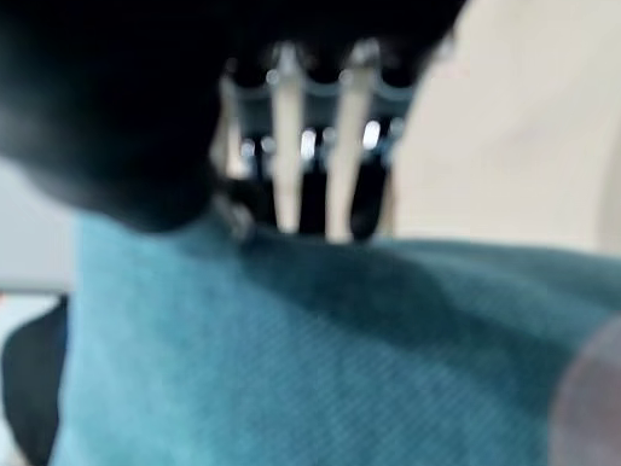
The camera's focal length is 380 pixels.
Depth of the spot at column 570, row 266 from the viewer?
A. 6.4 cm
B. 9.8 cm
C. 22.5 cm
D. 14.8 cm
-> B. 9.8 cm
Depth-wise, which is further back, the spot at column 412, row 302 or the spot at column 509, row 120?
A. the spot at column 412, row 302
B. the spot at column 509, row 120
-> B. the spot at column 509, row 120
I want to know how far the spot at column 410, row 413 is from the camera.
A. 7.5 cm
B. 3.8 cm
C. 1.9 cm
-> A. 7.5 cm
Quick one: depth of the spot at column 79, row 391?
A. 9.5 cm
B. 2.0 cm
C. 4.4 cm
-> A. 9.5 cm
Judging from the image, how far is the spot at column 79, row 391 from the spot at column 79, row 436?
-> 1.1 cm
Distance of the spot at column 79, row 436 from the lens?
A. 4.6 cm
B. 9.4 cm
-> B. 9.4 cm
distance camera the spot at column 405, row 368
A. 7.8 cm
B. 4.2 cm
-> A. 7.8 cm
